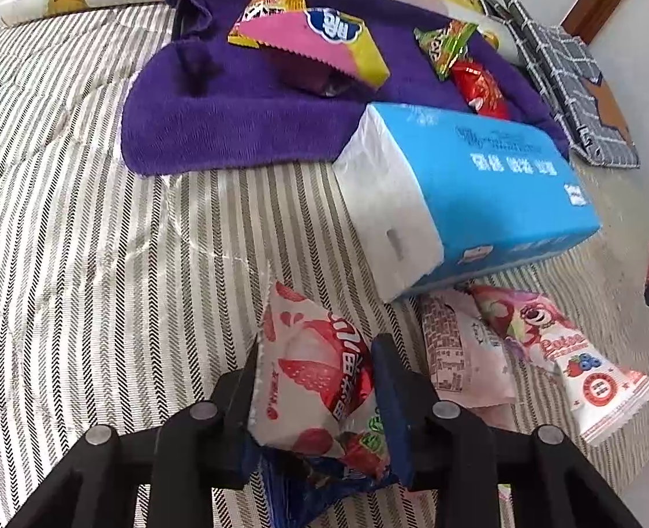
distance from camera to point (396,114): 15.8 cm
point (300,127) depth from viewpoint: 17.7 cm
estimated depth of point (482,105): 27.6 cm
viewer distance to point (550,81): 35.2 cm
depth of point (183,63): 17.4 cm
depth reading for point (132,391): 12.5 cm
distance point (482,105) to point (132,391): 33.3 cm
measured depth of point (77,141): 16.8 cm
